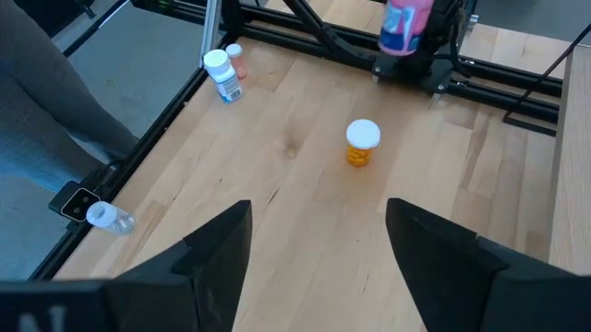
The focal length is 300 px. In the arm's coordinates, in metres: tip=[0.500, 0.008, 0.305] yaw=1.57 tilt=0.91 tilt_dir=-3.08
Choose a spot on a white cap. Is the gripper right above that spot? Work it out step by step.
White cap: pixel (363, 143)
Going straight down, the gripper lands at: (322, 305)
Gap right in the picture ≈ 0.062 m
Gap up in the picture ≈ 0.189 m
Picture right, in the arm's axes = (cos(yaw), sin(yaw)) = (cos(1.57), sin(1.57)) = (0.001, 1.000)
Picture up, in the arm's axes = (-sin(yaw), cos(yaw)) = (-1.000, 0.001)
Move = gap right × picture right + gap up × picture up = 0.062 × (0.001, 1.000) + 0.189 × (-1.000, 0.001) = (-0.189, 0.062) m
Target = tip + move = (0.500, 0.008) + (-0.189, 0.062) = (0.311, 0.070) m
Distance to move = √((-0.189)² + 0.062²) = 0.199 m
Lined up (within 0.02 m)? 0.199 ≥ 0.02, so no
